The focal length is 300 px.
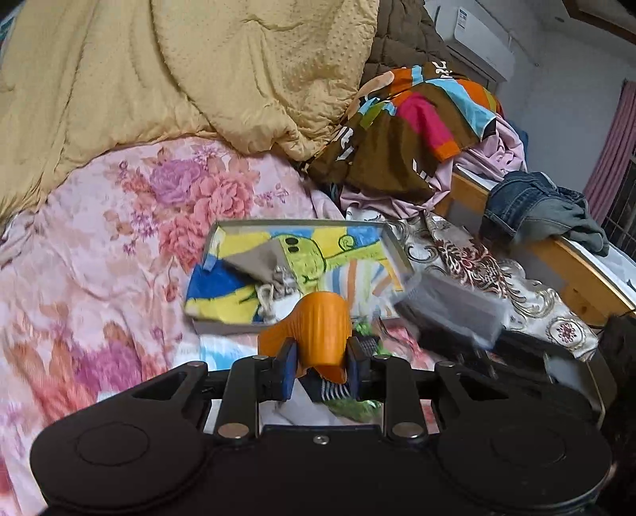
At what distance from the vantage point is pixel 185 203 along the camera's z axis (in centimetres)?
56.3

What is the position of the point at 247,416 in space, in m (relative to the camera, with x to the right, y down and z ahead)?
(-0.018, 0.035, 0.066)

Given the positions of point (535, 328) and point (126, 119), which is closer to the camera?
point (535, 328)

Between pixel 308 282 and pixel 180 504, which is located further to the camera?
pixel 308 282

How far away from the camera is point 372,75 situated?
26.39 inches

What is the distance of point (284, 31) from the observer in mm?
697

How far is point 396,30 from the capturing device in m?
0.610

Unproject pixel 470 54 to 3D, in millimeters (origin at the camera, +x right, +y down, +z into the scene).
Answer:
(866, -1283, 1211)

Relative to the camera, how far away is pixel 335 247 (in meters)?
0.578

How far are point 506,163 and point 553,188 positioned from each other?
0.178 meters

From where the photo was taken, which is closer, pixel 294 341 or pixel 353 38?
pixel 294 341

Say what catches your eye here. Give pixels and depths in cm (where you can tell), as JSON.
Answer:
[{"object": "striped sock", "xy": [332, 391], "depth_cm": 30.1}, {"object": "wooden bed rail", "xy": [576, 270], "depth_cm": 41.6}, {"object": "brown cloth", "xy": [254, 262], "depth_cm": 47.7}, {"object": "pink floral sheet", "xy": [119, 246], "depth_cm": 45.9}, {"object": "green bag", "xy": [358, 409], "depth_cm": 31.6}, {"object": "mask", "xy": [449, 310]}]

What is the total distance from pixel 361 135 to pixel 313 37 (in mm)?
372

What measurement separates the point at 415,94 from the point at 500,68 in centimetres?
156.1

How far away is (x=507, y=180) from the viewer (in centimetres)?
50.0

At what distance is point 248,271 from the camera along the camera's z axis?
0.457 metres

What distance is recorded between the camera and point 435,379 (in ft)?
0.302

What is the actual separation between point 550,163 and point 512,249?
97.04 inches
